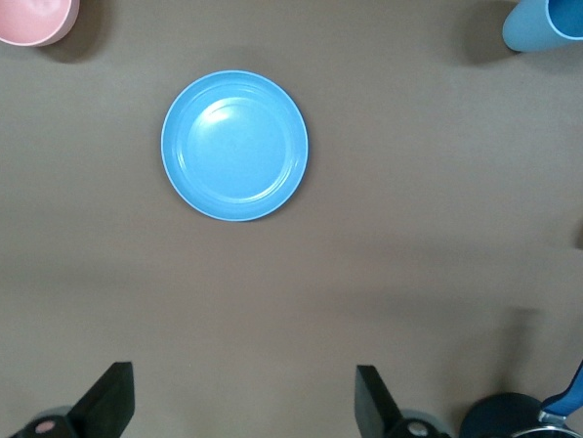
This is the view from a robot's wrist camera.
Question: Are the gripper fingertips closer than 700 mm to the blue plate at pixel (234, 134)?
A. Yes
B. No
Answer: A

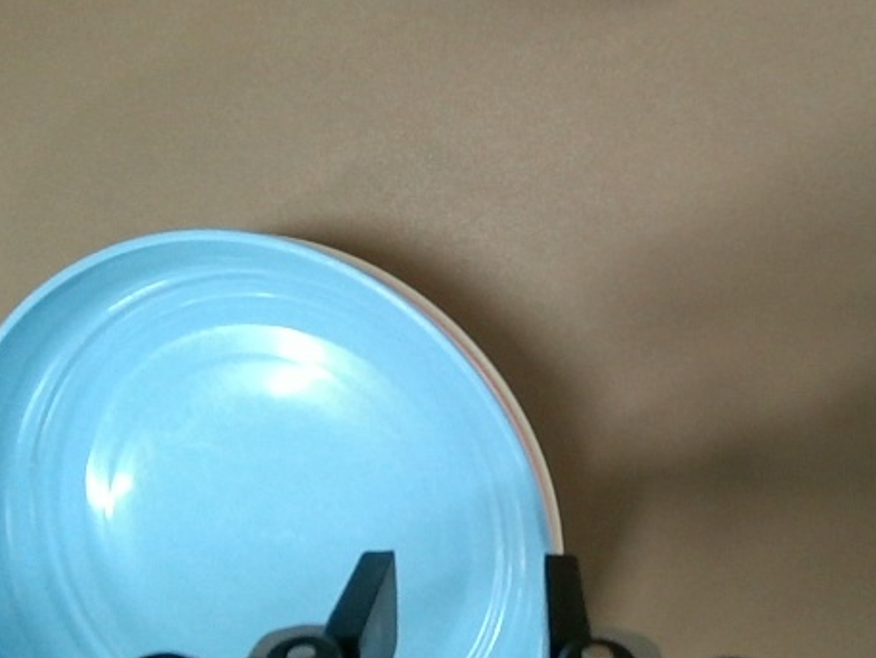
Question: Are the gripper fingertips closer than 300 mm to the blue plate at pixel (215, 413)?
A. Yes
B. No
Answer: A

